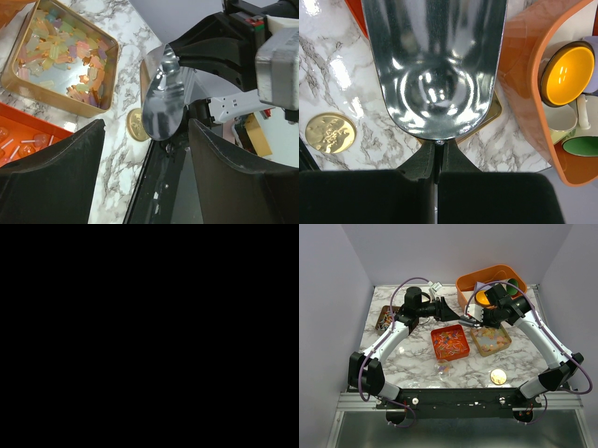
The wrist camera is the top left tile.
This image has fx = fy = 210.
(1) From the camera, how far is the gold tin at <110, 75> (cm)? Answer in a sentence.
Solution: Along the camera's viewing axis, the gold tin at <110, 75> is 46.8 cm out.
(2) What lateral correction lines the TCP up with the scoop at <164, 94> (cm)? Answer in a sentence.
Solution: Measured sideways from the fingers, the position of the scoop at <164, 94> is 1.6 cm right.
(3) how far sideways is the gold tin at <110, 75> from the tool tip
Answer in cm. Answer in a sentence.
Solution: The left/right gap between the gripper fingers and the gold tin at <110, 75> measures 9.1 cm left.
